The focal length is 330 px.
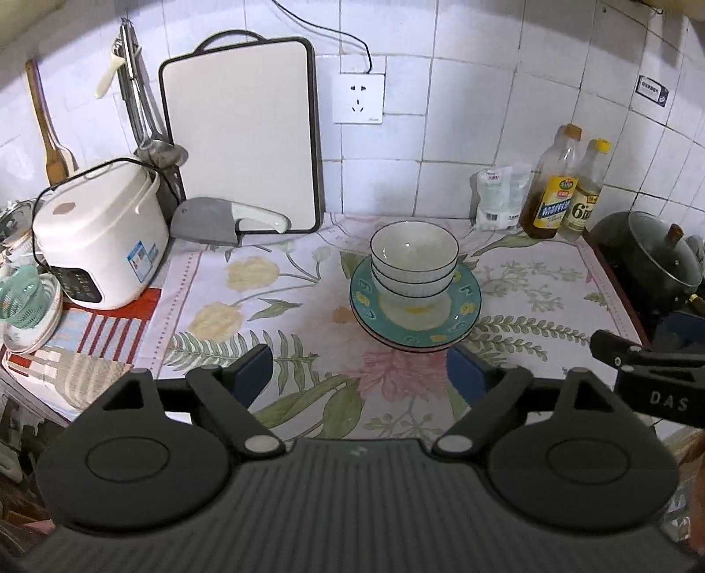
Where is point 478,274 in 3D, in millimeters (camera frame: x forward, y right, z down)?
(563, 219, 3)

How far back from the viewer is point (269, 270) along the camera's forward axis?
1.847 feet

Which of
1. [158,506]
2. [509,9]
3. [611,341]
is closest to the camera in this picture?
[158,506]

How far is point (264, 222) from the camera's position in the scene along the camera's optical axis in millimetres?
589

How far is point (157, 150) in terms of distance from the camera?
1.543 ft

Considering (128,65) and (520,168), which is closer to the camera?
(128,65)

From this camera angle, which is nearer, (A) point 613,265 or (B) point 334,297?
(B) point 334,297

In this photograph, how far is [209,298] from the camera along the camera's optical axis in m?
0.519

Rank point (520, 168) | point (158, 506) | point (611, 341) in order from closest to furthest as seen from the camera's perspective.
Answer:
point (158, 506) → point (611, 341) → point (520, 168)

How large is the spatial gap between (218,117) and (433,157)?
0.393 meters

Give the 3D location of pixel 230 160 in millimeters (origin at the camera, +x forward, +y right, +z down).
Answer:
(531, -221, -199)

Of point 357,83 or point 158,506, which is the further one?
point 357,83

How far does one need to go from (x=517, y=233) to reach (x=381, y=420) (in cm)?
48.3

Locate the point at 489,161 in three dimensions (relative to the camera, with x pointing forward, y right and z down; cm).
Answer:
(57.8, 25.9, -21.7)

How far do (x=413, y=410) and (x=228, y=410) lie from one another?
0.376 m

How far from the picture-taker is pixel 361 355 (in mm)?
457

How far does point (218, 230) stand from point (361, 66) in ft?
1.286

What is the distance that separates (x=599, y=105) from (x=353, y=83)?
488 mm

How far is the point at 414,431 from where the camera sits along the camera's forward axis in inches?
15.06

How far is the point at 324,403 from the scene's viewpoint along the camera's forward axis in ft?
1.338

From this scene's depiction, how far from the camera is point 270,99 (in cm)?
46.5

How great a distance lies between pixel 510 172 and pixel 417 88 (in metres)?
0.243

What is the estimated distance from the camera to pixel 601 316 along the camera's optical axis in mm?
496
